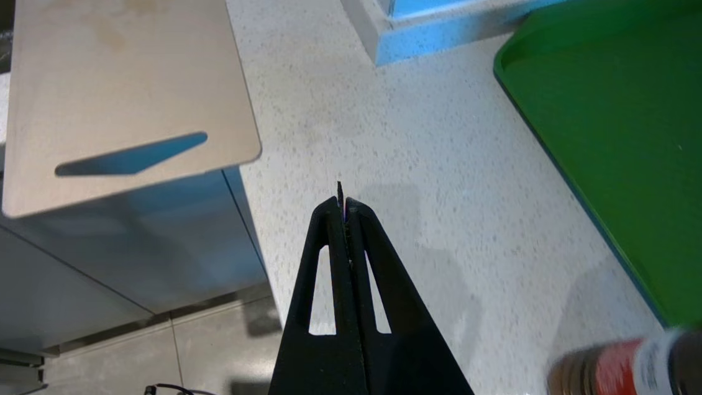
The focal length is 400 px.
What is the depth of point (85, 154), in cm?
40.3
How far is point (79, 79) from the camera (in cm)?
44.4
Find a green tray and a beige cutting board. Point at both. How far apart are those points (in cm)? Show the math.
Green tray: pixel (598, 64), depth ≈ 42.8 cm
Beige cutting board: pixel (128, 75), depth ≈ 44.4 cm
Difference in the image plane ≈ 51.8 cm
Depth difference = 44.4 - 42.8 = 1.6 cm
Straight-line distance = √(difference in the image plane² + depth difference²) = √(51.8² + 1.6²) = 51.8 cm
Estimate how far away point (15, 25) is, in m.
0.481
